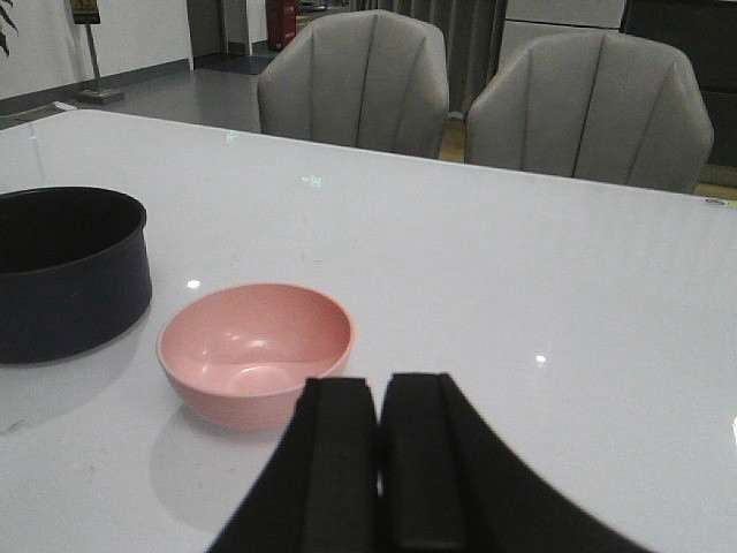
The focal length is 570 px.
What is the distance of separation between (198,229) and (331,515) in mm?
631

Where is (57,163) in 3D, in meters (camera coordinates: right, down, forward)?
(-0.460, -0.149, 0.854)

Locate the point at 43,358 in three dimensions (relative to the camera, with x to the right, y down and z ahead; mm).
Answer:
(-252, 75, 448)

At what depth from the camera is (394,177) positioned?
843mm

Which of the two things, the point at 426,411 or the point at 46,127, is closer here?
the point at 426,411

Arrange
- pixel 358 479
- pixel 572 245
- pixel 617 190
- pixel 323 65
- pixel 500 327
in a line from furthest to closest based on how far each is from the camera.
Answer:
pixel 323 65 → pixel 617 190 → pixel 572 245 → pixel 500 327 → pixel 358 479

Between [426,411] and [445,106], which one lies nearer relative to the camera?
[426,411]

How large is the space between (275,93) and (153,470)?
43.59 inches

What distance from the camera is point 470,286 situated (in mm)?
576

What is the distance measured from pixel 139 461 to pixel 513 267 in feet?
1.34

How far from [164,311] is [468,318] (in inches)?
10.95

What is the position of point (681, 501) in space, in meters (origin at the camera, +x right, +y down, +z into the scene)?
(0.196, 0.148, 0.355)

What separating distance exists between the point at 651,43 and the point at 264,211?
2.992ft

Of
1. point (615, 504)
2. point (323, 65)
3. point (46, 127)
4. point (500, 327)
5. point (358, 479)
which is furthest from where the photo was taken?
point (323, 65)

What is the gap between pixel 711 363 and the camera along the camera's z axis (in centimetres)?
47.9

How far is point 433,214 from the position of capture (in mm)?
730

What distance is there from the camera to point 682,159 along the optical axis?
3.483 feet

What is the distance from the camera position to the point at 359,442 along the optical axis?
0.289ft

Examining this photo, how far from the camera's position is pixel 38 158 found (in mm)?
867

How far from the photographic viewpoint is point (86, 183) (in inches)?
30.94

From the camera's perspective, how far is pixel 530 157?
1234 millimetres

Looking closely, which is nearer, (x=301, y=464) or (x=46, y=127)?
(x=301, y=464)

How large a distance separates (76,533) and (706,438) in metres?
0.41
